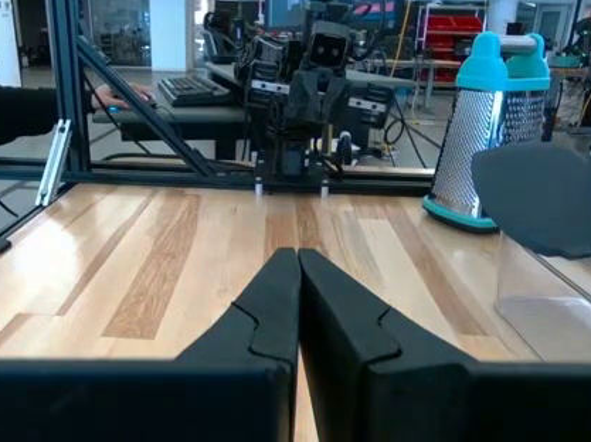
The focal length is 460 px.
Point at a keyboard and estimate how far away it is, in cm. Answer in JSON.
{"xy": [192, 92], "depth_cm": 116.7}
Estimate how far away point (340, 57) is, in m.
0.57
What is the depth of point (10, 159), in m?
0.84
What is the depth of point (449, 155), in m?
0.63
